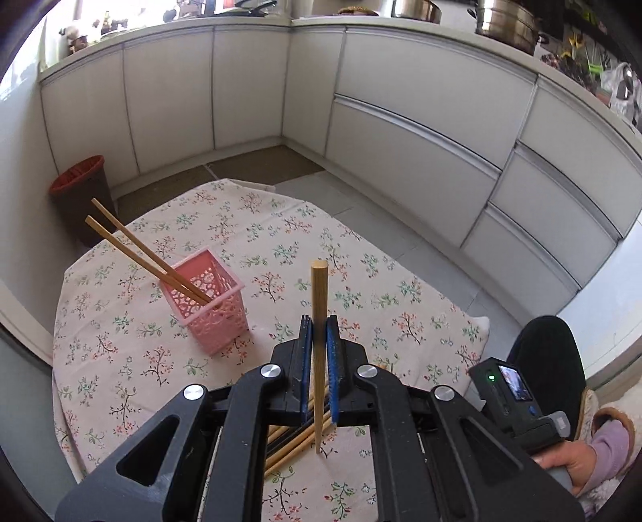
the floral tablecloth seen at x=280, y=241 / the grey tiled floor seen at x=361, y=208 distance	0.650 m
the grey tiled floor seen at x=361, y=208 distance from lens	1.010 m
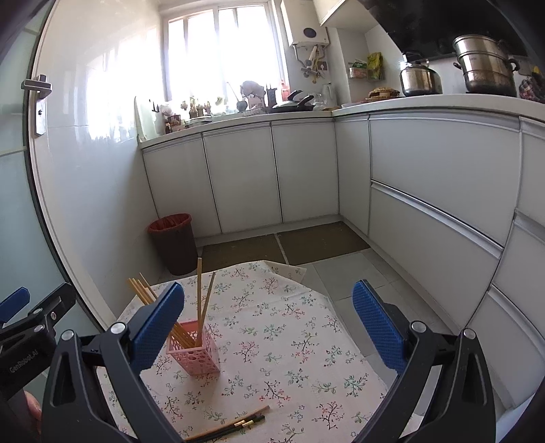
the small table seen at x=307, y=341 / the spot at x=152, y=73 distance	1.929 m
the pink lattice holder seen at x=194, y=351 distance from lens	0.303 m
